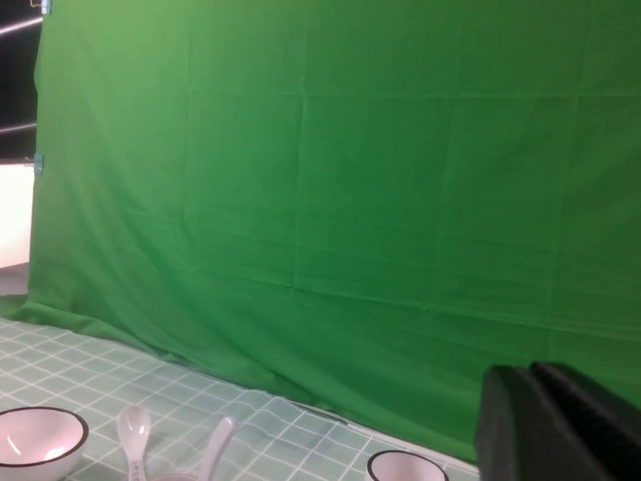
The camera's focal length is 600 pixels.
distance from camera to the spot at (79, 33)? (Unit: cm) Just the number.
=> 94.2
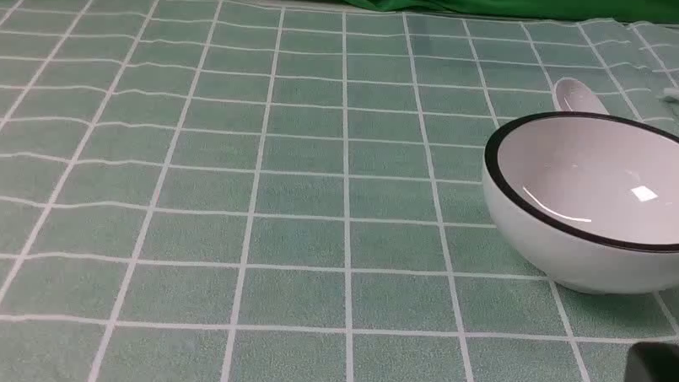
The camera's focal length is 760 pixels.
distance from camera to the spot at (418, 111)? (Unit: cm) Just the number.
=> 48.2
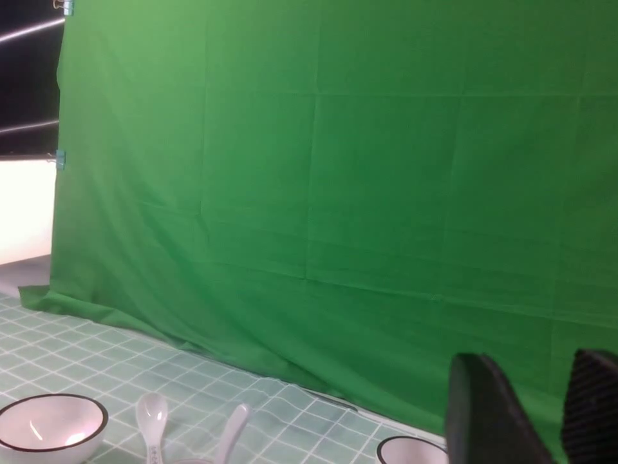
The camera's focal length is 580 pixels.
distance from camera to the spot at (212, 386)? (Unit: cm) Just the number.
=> 82.0
